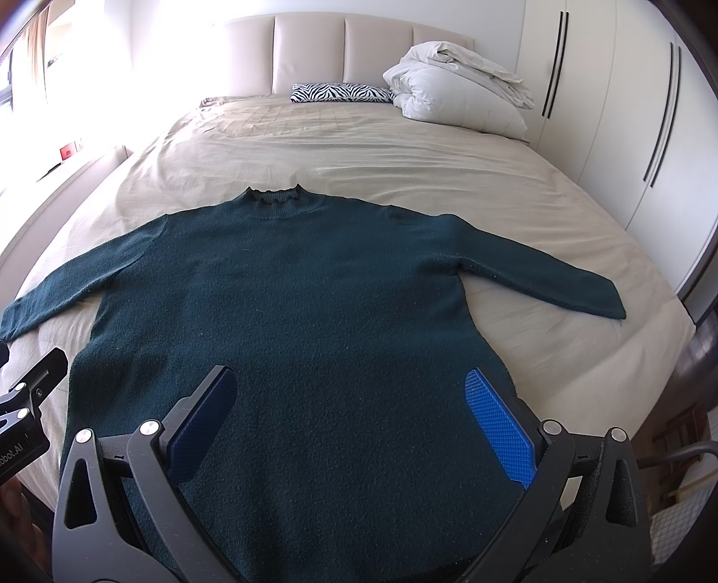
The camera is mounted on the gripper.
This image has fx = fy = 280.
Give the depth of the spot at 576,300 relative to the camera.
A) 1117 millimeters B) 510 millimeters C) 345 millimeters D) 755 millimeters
C
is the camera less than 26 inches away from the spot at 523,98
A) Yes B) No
B
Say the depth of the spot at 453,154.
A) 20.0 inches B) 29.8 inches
B
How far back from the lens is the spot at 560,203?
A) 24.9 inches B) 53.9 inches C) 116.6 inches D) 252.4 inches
A
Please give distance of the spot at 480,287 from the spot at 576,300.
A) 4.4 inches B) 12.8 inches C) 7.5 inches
C
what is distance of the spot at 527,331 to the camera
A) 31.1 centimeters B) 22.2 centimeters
A
